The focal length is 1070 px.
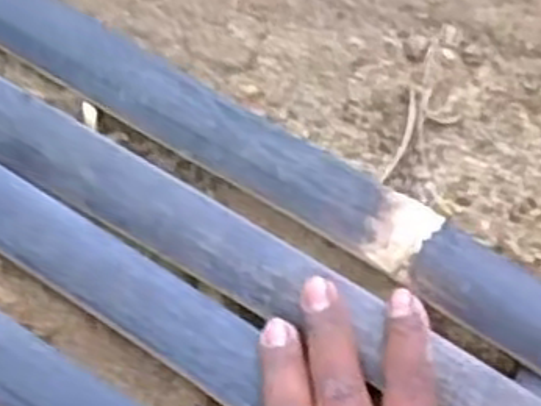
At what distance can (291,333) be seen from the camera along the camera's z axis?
1.479ft

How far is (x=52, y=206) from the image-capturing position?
487mm

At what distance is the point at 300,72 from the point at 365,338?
0.14 m

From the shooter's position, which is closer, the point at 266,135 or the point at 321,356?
the point at 321,356

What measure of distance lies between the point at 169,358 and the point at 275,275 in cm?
5.9

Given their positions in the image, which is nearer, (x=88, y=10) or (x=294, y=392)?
(x=294, y=392)

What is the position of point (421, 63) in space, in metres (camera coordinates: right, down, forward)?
(0.073, -0.068, 0.523)

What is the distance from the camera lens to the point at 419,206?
1.575 ft

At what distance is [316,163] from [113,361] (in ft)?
0.42

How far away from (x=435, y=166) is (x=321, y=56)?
0.257 ft

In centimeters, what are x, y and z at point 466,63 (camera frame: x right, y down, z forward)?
(9.6, -6.8, 52.5)

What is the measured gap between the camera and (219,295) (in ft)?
1.55

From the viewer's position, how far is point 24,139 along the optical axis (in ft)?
1.64

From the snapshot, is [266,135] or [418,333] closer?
[418,333]

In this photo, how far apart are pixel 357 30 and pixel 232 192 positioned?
4.25 inches

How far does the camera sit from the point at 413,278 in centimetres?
46.7

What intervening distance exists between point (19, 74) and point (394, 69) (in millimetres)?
180

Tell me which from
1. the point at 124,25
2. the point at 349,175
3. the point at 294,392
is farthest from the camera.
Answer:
the point at 124,25

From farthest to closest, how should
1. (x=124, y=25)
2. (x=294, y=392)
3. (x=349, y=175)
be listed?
(x=124, y=25)
(x=349, y=175)
(x=294, y=392)

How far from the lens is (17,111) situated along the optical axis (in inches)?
19.83

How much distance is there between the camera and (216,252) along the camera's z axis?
1.556 ft

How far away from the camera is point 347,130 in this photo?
1.680 feet

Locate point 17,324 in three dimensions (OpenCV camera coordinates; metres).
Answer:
(-0.110, 0.053, 0.466)
